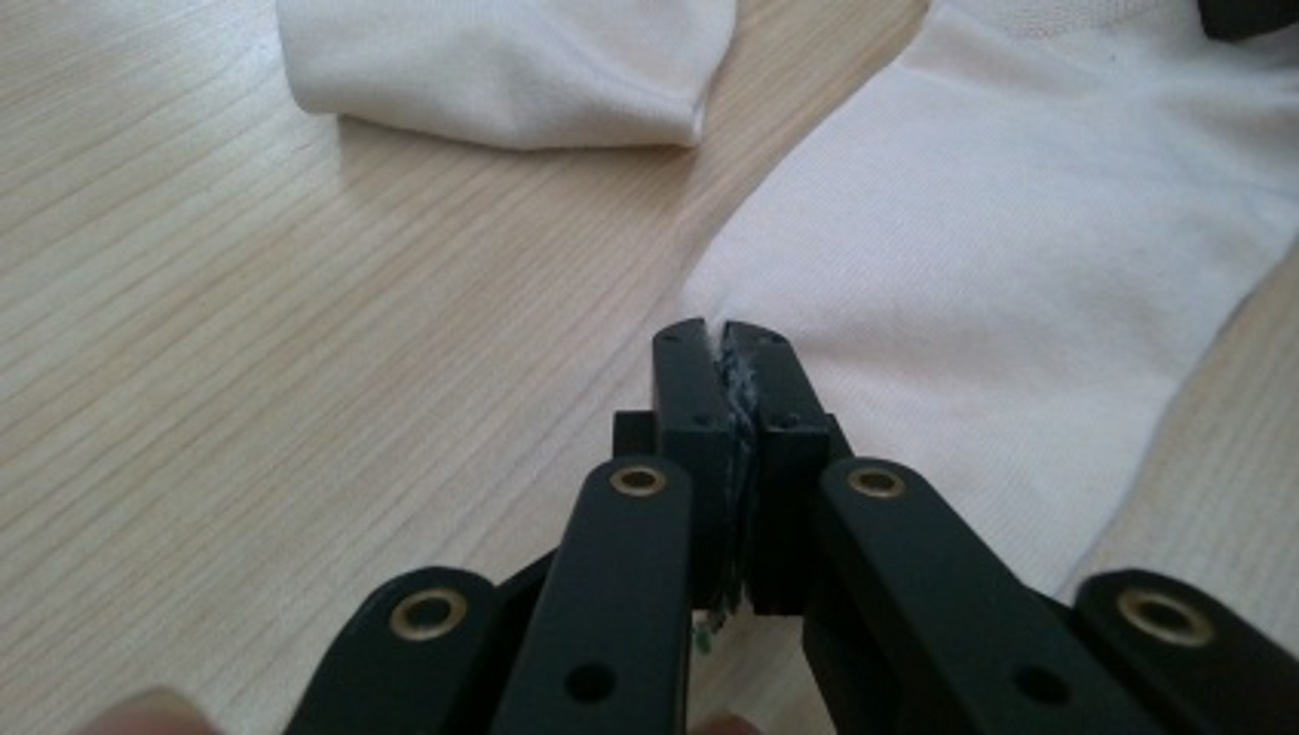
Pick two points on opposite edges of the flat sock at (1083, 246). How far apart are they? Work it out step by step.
Actual size ≈ 8.5 cm
Edge pixels: (872, 82), (1208, 343)
Apparent size = √((1208 − 872)² + (343 − 82)²) = 425 px
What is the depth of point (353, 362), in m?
0.12
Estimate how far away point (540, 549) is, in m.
0.11
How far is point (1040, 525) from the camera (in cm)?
9.8
